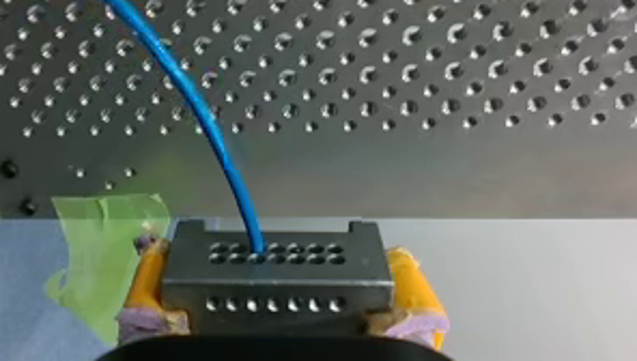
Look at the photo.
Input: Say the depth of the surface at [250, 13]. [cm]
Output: 30.1 centimetres
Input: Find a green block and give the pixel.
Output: I can't spot any green block.
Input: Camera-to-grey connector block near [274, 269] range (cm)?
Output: 12.8 centimetres
